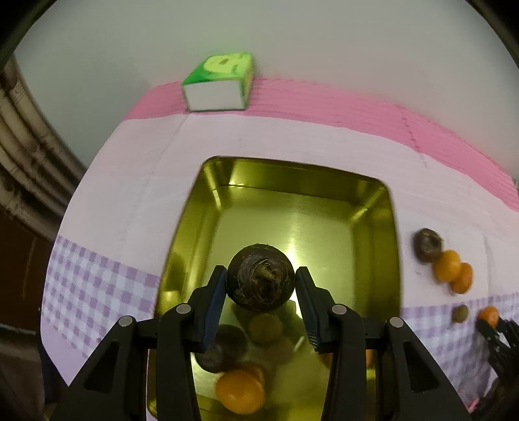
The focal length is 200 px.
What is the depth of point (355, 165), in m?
0.22
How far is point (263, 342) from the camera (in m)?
0.13
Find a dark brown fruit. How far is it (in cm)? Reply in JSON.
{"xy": [260, 274], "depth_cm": 10.5}
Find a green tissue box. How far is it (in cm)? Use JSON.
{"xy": [220, 82], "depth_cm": 23.1}
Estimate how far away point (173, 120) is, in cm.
27.4
